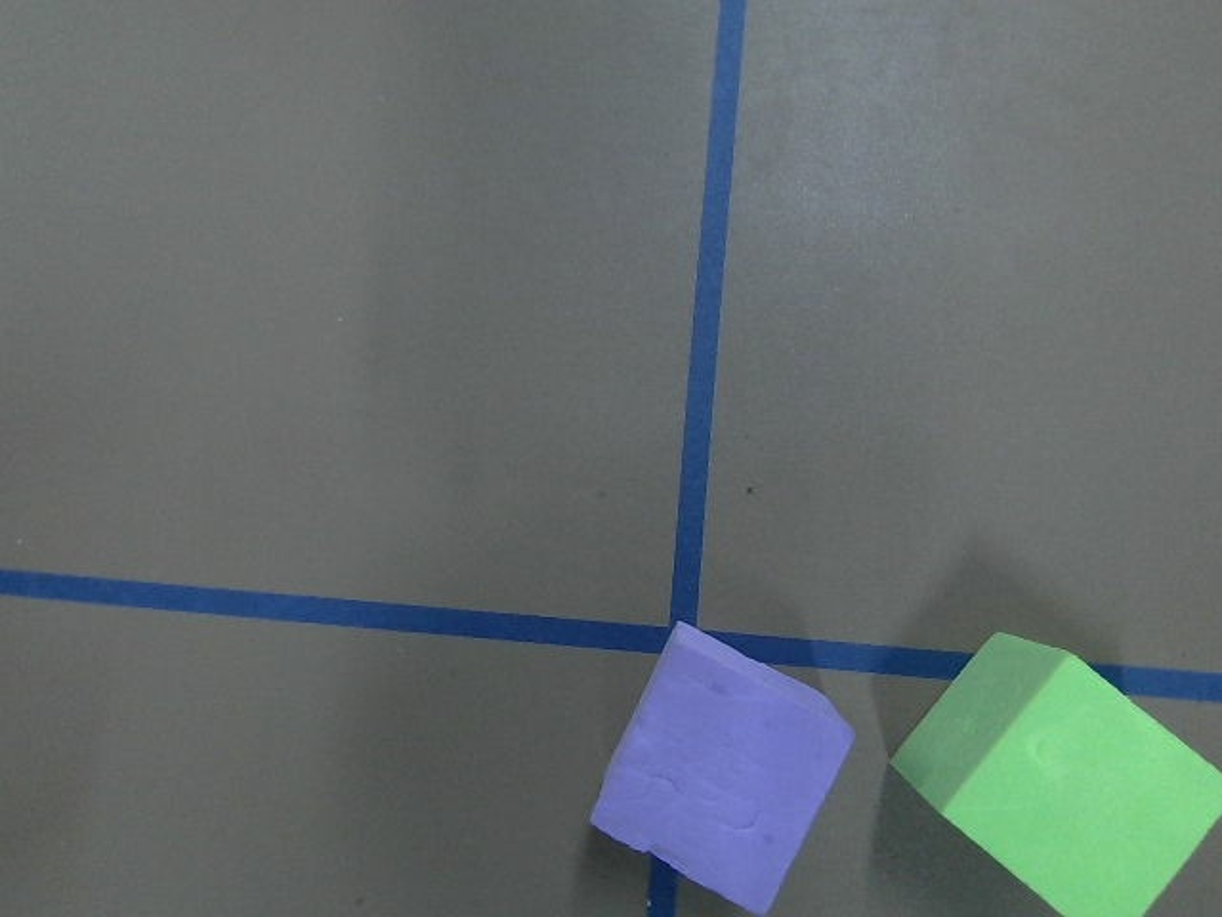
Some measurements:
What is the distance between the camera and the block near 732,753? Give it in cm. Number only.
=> 26.2
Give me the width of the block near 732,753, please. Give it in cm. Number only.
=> 6.0
